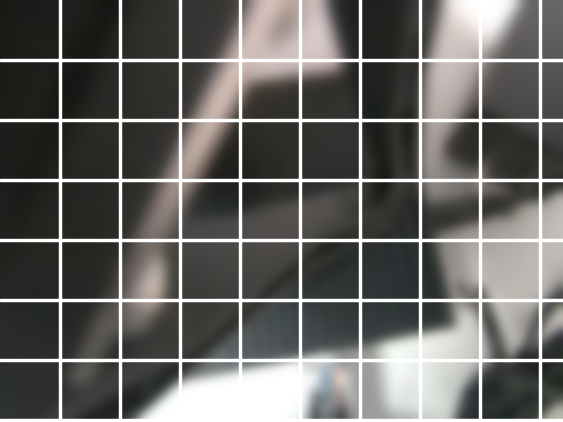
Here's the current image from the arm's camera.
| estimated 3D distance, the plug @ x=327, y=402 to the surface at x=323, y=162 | 53 mm |
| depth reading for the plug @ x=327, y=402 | 84 mm |
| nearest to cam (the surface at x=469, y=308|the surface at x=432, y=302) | the surface at x=432, y=302 |
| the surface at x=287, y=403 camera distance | 97 mm |
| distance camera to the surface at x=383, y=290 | 79 mm |
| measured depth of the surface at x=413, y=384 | 97 mm |
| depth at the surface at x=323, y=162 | 89 mm |
